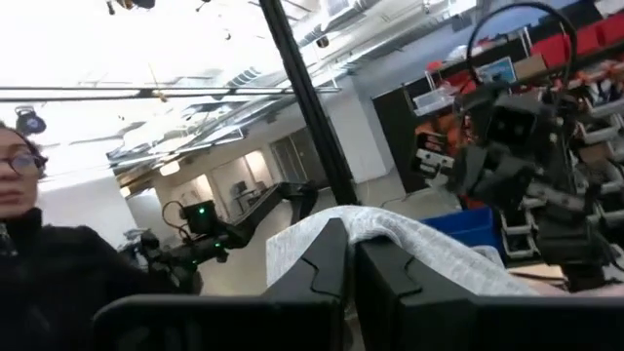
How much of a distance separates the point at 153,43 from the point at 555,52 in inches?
136.14

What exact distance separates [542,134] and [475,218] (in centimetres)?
229.2

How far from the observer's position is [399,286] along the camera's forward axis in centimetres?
6.1

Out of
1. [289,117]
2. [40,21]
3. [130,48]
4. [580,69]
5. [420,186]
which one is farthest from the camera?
[289,117]

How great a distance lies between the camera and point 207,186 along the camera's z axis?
18.264 ft

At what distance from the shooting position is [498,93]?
39.1 cm

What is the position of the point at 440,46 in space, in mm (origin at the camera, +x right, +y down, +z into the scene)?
(1962, -2024, 4848)

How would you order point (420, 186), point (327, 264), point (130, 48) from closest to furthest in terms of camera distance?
point (327, 264), point (130, 48), point (420, 186)

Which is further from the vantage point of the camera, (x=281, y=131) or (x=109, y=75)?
(x=281, y=131)

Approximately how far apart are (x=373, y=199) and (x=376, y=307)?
17.112 ft

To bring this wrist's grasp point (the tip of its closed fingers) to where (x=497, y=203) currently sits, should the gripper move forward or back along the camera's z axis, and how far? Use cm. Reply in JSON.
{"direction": "forward", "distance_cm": 22.1}

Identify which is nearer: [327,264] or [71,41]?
[327,264]

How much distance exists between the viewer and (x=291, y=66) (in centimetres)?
65.4

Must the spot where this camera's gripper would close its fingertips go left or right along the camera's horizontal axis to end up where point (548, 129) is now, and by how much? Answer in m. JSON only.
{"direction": "right", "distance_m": 0.245}

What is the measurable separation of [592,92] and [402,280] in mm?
2257

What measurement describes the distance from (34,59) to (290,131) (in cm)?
341.9

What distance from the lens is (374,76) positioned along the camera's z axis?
5246mm

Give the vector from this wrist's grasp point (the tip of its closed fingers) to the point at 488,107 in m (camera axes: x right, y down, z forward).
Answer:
(0.203, -0.103, 0.272)

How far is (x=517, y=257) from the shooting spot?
6.667 feet

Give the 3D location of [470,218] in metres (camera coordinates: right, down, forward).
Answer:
(1.201, 0.314, 2.402)

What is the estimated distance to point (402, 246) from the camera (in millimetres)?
85

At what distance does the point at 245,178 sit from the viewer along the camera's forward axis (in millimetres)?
5535

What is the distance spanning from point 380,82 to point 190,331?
554.5cm

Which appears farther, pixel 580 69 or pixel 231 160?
pixel 231 160

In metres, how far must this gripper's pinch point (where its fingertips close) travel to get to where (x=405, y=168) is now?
4.702

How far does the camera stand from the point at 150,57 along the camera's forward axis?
3.461m

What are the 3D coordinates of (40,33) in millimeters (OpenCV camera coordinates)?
(-2247, -1188, 2593)
